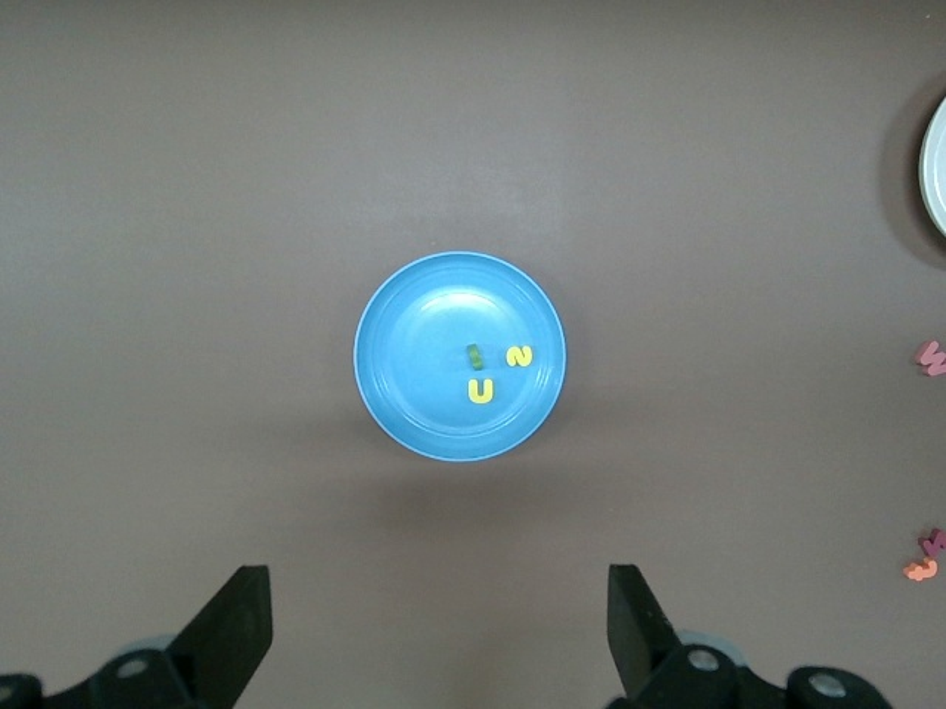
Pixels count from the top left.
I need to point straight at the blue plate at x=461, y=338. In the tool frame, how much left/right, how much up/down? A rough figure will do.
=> left: 1 centimetre, up: 5 centimetres
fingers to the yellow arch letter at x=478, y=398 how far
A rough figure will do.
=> 39 centimetres
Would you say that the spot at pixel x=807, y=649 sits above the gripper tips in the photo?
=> no
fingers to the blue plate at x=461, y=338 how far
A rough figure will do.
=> 39 centimetres
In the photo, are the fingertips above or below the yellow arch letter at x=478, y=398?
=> below
